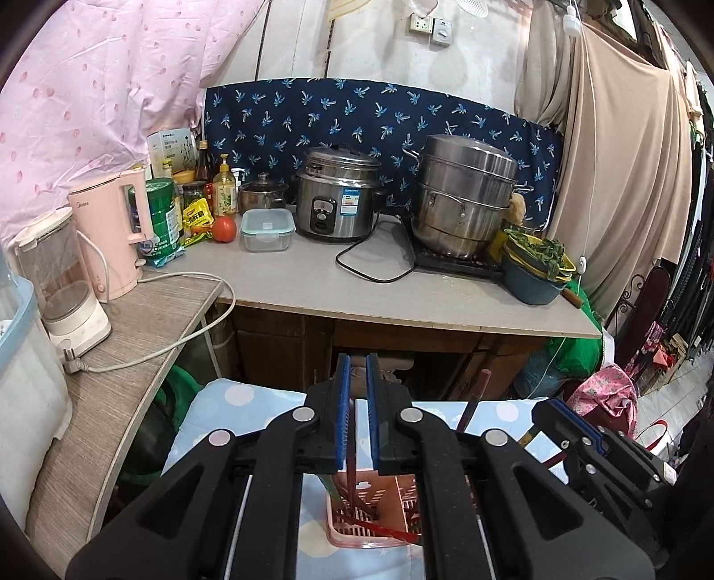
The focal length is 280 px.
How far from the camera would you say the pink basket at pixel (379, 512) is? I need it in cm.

Approximately 23.9 centimetres.

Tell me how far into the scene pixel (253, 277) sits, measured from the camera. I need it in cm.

Estimated at 59.7 centimetres.

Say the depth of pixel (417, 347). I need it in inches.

Its depth is about 29.0 inches.

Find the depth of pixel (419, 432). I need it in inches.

Estimated at 2.7 inches.

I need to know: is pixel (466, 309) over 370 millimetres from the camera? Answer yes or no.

yes

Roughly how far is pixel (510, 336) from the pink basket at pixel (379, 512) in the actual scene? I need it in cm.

It's about 66.2 centimetres.

